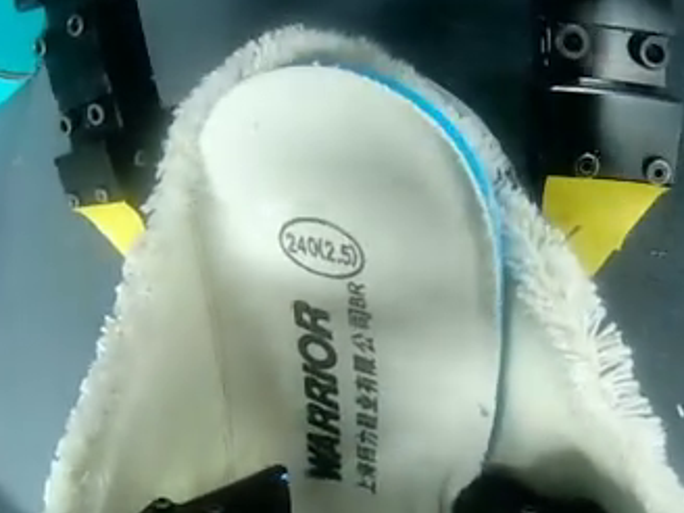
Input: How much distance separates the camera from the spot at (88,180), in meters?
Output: 0.089 meters
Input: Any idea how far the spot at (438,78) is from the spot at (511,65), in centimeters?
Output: 2.0 centimeters
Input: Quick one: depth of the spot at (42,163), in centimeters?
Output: 16.1 centimeters
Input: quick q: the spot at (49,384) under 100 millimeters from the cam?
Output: no
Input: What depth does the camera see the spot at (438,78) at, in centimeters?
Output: 11.0 centimeters
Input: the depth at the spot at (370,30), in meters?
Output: 0.115 meters
